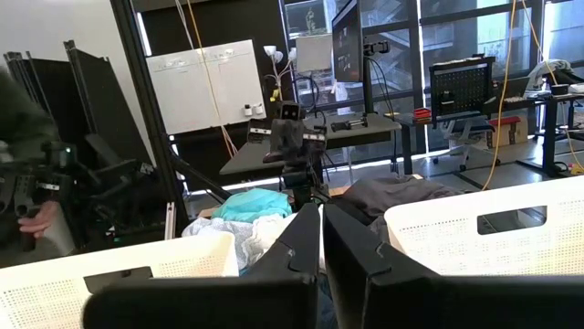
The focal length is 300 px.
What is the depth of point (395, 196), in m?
0.723
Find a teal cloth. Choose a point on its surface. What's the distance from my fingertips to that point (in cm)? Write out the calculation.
Where the fingertips would meet: at (324, 215), depth ≈ 10.9 cm
Teal cloth: at (258, 202), depth ≈ 79.1 cm
Forward = object depth - fingertip depth = 79.1 - 10.9 = 68.2 cm
Right of the fingertips ≈ -10.9 cm
Down from the fingertips ≈ 8.0 cm
Distance = sqrt(forward^2 + right^2 + down^2) = sqrt(68.2^2 + (-10.9)^2 + 8.0^2) = 69.5 cm
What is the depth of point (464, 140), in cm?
322.3
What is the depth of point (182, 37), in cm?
330.4
